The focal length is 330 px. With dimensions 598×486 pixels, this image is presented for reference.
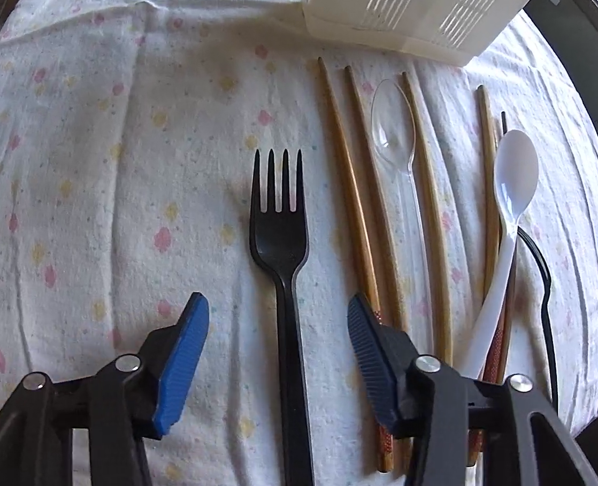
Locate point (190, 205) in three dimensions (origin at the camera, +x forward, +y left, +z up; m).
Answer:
(0.142, 0.049, 0.017)

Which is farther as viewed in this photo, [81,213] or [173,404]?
[81,213]

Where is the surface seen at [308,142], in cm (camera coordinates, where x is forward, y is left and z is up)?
(16.1, -0.5, 5.1)

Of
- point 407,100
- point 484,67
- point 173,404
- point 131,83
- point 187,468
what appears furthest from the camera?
point 484,67

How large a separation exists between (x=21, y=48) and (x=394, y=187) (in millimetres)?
266

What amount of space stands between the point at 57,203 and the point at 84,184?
0.017 metres

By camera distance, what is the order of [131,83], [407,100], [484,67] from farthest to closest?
1. [484,67]
2. [407,100]
3. [131,83]

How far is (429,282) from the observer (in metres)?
0.158

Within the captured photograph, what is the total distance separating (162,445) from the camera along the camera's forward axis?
0.115m

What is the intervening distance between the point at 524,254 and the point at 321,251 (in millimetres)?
141

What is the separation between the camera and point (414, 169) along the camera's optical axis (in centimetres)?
17.2

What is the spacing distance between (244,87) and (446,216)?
131 millimetres

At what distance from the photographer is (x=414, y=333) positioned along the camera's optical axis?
150 mm

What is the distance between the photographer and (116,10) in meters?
0.157

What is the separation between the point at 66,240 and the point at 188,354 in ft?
0.290

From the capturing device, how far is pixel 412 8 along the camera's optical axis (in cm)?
15.1

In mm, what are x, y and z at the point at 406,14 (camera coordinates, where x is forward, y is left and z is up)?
(156, -68, 136)

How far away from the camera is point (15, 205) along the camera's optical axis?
0.395ft

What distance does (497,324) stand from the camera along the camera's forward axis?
15.5 cm

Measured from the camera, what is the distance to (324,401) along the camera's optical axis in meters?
0.135

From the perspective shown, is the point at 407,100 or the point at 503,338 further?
the point at 407,100

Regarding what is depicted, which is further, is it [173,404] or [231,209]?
[231,209]

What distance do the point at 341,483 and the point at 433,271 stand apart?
116 millimetres
